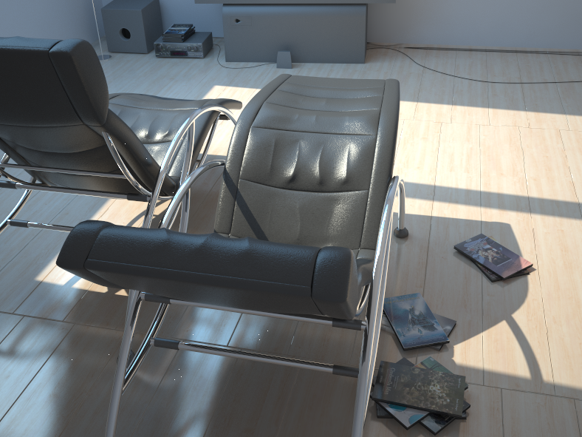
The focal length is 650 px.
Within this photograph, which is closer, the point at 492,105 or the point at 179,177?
the point at 179,177

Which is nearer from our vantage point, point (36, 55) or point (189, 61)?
point (36, 55)

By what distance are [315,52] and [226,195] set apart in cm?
313

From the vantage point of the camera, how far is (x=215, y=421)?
2.35 meters

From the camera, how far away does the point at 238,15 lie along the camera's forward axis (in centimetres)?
548

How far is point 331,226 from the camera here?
8.71 feet

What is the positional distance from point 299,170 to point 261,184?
0.17 m

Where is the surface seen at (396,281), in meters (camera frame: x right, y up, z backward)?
(0.48, -0.28, -3.00)

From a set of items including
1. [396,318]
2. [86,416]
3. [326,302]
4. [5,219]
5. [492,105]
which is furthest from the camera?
[492,105]

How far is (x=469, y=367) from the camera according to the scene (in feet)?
8.30

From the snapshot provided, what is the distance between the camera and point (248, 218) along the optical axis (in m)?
2.71

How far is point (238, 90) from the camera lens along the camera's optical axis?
201 inches

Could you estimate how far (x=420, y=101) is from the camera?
479 centimetres

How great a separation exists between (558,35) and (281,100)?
11.5 ft

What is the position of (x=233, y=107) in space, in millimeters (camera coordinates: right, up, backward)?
(-332, 642, -3771)

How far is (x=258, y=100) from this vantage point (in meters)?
3.01

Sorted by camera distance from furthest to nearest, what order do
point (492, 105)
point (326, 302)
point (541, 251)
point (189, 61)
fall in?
1. point (189, 61)
2. point (492, 105)
3. point (541, 251)
4. point (326, 302)

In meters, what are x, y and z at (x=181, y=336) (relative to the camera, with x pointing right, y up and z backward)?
(-0.46, -0.49, -2.73)

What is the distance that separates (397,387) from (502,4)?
416cm

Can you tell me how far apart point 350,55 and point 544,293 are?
10.5 feet

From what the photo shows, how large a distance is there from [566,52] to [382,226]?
419 cm

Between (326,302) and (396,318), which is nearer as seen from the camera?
(326,302)

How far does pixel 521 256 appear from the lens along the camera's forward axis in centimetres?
308
